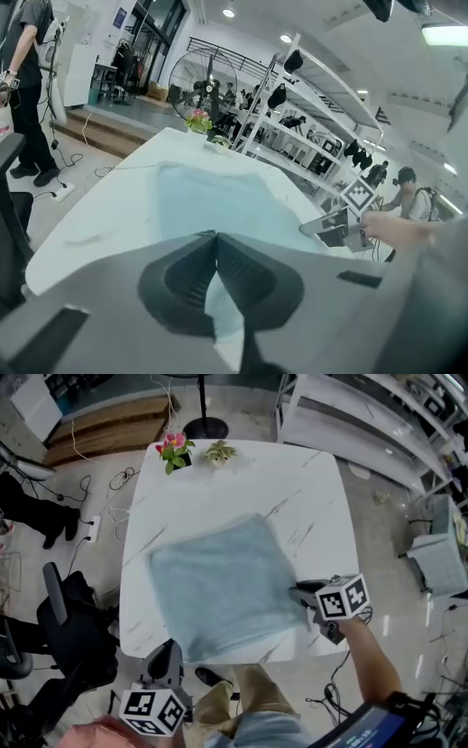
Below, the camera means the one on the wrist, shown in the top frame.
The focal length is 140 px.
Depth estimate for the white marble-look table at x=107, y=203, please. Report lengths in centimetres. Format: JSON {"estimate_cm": 15.9}
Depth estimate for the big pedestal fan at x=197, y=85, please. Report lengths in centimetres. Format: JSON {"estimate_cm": 107.5}
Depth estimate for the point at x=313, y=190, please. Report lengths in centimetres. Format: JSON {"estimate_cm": 283.9}
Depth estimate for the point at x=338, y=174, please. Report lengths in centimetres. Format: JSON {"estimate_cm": 230.4}
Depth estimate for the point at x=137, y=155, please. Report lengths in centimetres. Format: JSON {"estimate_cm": 28.8}
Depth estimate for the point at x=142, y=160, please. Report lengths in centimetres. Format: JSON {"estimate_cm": 28.5}
